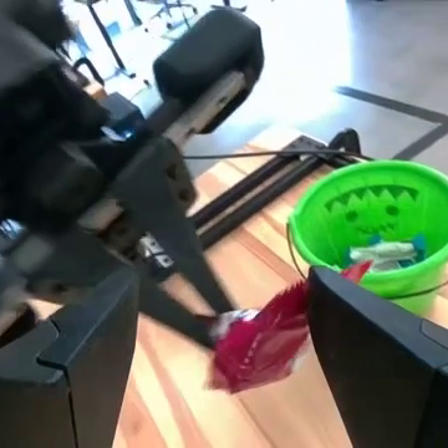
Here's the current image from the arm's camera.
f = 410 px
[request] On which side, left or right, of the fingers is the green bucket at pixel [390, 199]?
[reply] Right
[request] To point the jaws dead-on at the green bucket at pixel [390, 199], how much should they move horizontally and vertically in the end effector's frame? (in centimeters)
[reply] Right 21.8 cm and down 8.7 cm
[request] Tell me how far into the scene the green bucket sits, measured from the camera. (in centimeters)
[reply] Roughly 47.3 cm
